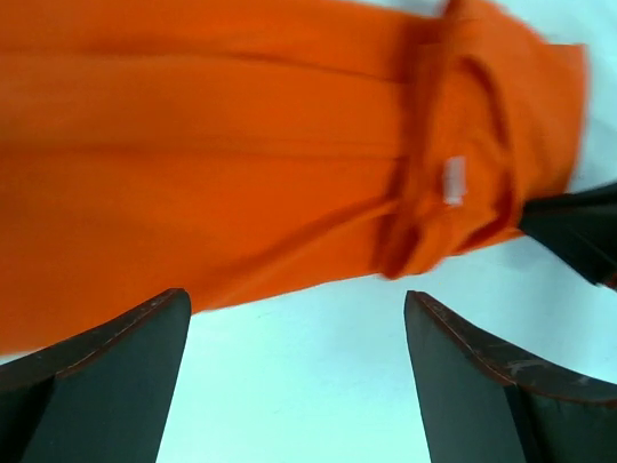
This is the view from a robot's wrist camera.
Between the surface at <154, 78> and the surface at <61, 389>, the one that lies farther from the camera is the surface at <154, 78>.
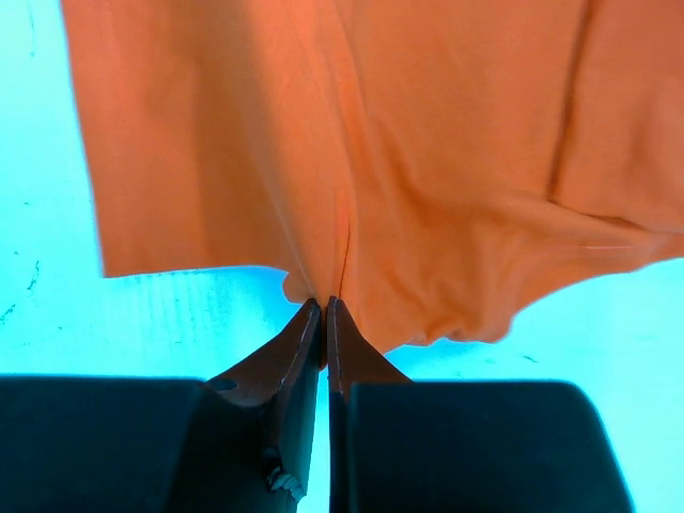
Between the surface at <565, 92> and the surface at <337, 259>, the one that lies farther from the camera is the surface at <565, 92>.
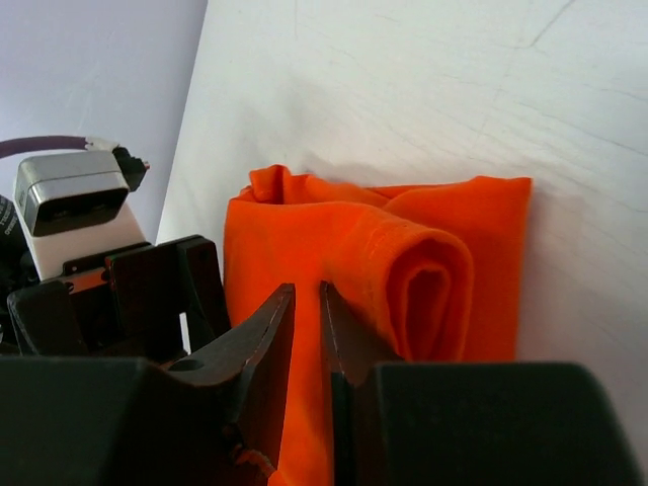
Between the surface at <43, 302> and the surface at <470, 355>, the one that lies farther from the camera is the surface at <43, 302>.
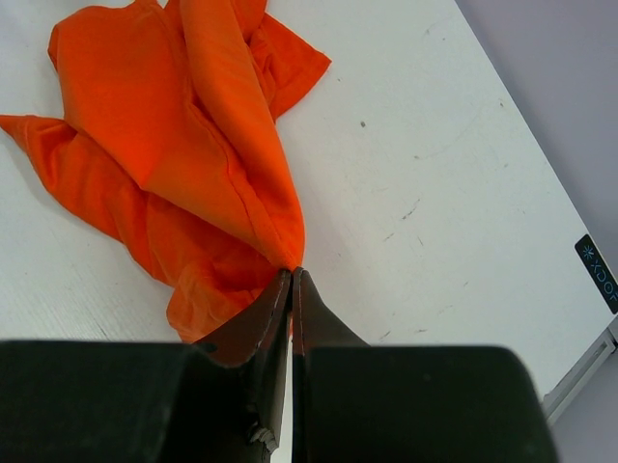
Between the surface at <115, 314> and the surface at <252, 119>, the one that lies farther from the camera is the surface at <115, 314>.
